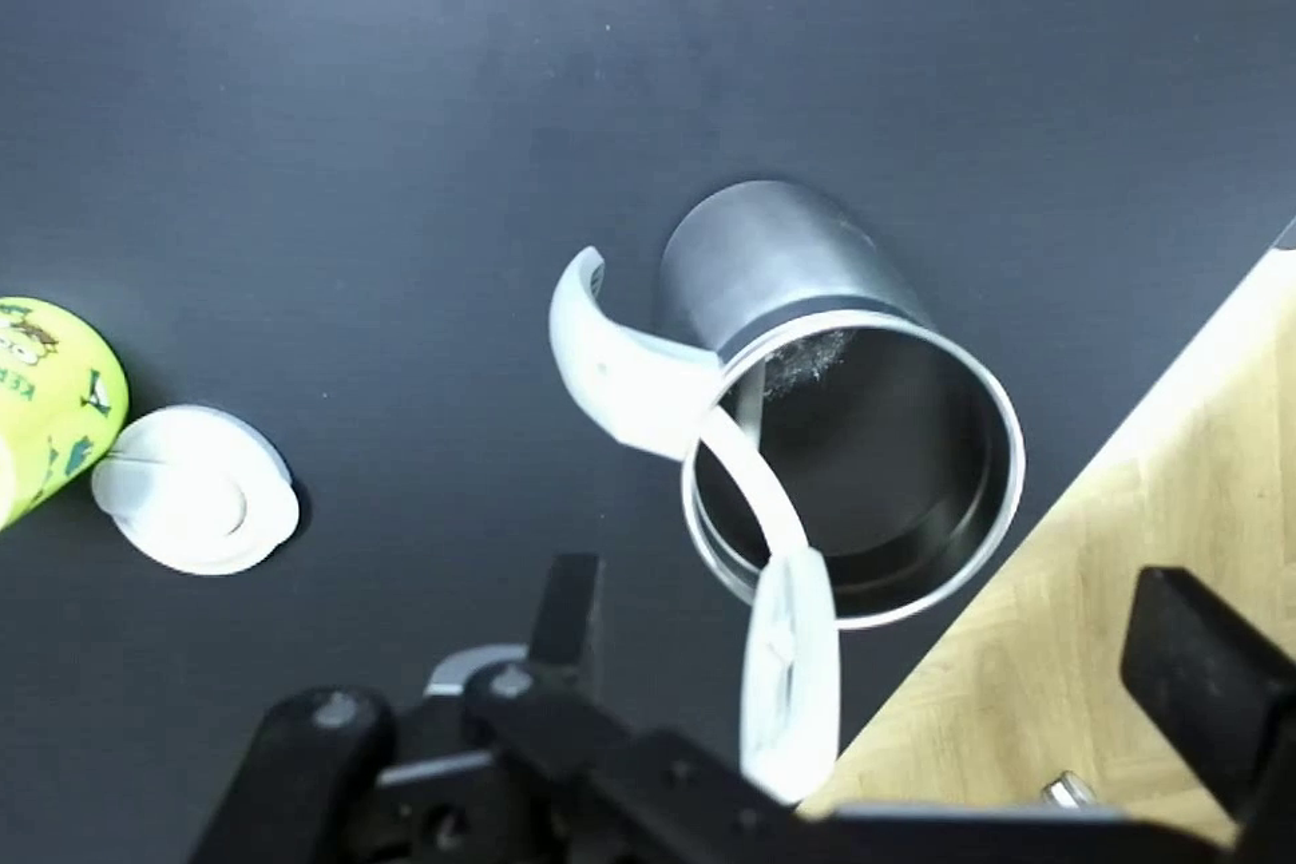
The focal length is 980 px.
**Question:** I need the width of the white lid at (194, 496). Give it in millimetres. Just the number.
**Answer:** 86

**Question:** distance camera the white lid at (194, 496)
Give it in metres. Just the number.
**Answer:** 0.471

